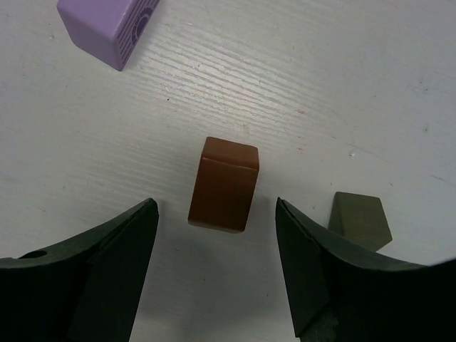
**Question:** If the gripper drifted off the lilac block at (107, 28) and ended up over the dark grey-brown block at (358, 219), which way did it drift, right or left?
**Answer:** right

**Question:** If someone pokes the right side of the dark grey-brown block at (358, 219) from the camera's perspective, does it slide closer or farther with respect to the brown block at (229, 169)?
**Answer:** closer

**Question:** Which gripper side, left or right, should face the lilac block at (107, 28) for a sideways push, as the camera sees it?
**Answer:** left

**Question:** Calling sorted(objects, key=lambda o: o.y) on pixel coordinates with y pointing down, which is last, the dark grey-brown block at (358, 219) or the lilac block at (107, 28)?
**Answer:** the dark grey-brown block

